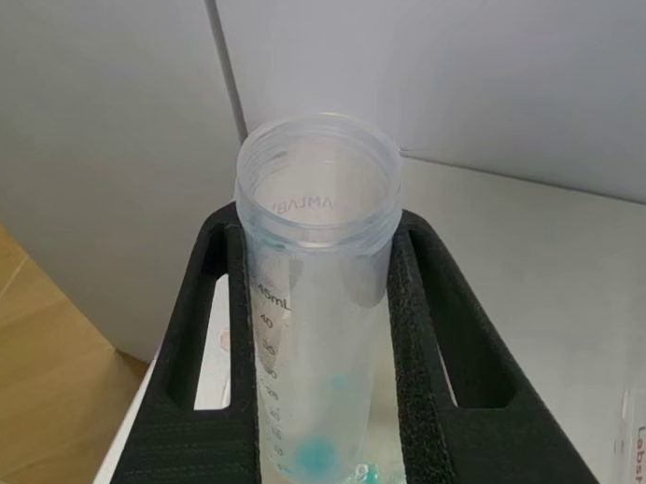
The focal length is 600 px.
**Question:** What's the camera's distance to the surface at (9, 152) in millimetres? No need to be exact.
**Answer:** I'd estimate 579 mm.

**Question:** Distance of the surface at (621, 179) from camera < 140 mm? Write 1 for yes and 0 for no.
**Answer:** 0

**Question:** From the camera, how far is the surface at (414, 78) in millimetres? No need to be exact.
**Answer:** It's 293 mm away.

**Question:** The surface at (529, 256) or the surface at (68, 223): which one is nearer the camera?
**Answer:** The surface at (529, 256) is closest.

